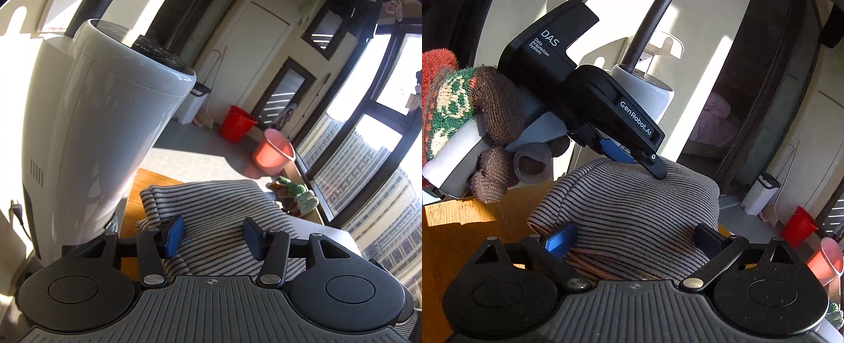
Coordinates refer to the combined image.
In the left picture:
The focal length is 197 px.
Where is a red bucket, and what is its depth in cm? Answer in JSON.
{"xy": [237, 124], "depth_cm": 189.7}
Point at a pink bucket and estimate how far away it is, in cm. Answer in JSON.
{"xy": [274, 156], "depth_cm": 175.3}
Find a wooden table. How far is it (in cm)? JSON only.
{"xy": [131, 200], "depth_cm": 19.3}
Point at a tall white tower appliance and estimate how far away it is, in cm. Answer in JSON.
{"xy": [106, 132], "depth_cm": 10.3}
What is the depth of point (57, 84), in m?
0.080
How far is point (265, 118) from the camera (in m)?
2.173
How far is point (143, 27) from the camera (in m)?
0.413
